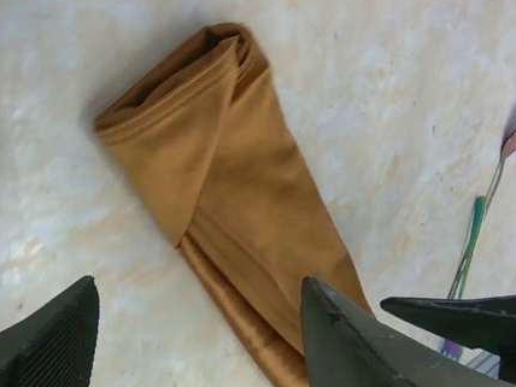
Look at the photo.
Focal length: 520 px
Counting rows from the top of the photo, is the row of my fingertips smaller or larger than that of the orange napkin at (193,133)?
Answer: Larger
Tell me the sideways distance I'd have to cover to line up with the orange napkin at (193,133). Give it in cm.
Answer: Left by 0.3 cm
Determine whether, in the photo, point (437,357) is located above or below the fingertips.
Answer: Below
